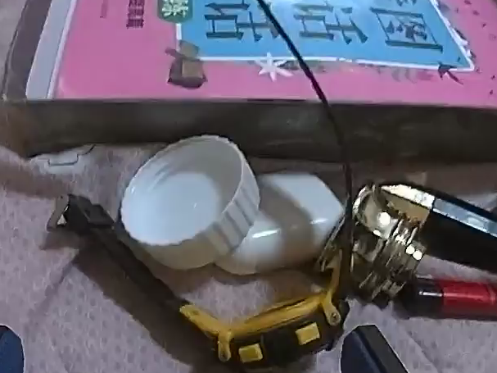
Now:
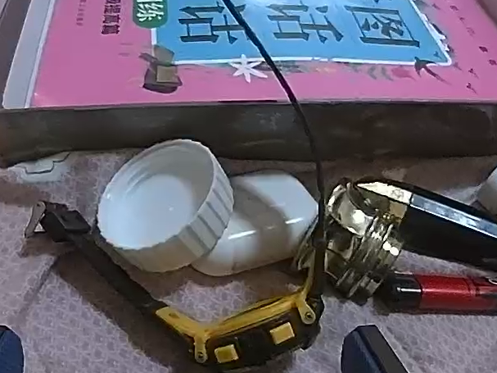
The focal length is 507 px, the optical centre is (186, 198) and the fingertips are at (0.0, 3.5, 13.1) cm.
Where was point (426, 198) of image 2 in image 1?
[448, 203]
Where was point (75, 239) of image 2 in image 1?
[98, 233]
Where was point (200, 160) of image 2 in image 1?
[227, 157]
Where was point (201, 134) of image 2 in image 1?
[227, 130]
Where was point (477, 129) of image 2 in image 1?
out of view
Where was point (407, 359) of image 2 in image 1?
[423, 362]
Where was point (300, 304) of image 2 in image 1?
[326, 305]
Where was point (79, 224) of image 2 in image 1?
[102, 218]
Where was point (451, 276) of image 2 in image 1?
[471, 282]
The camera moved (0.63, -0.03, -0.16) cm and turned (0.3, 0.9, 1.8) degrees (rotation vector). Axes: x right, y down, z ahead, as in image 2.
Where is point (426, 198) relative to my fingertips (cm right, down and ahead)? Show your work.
Match in image 1: (448, 203)
Lens distortion: too large to triangulate
Estimated depth: about 20.0 cm
Right of the camera: about 10.3 cm
Down from the camera: about 0.0 cm
Offset = (right, down, depth) - fingertips = (10.3, 0.0, 20.0) - (0.0, 3.5, 13.1) = (10.3, -3.5, 6.9) cm
Between the fingers? no
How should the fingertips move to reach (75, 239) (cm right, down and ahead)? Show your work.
Match in image 1: (98, 233)
Lens distortion: small
Without the rotation = (98, 233) rotated by (-0.3, -0.9, -1.8) degrees = (91, 239)
Disparity in x = 91 - 75 = 16 px
Pixels from centre = 91 - 186 = -95 px
Depth = (focal length * move right - pixels from centre * move ahead) / disparity = (507 * 0.63 - (-95) * (-0.16)) / 16 = (319.41 - 15.2) / 16 = 304.21 / 16 = 19.0 cm
Right of the camera = (x - centre x) * depth / focal length = (75 - 186) * 19.0 / 507 = -4.2 cm
Down from the camera = (y - centre y) * depth / focal length = (239 - 198) * 19.0 / 507 = 1.5 cm
Offset = (right, down, depth) - fingertips = (-4.2, 1.5, 19.0) - (0.0, 3.5, 13.1) = (-4.2, -2.0, 5.9) cm
Between the fingers? no
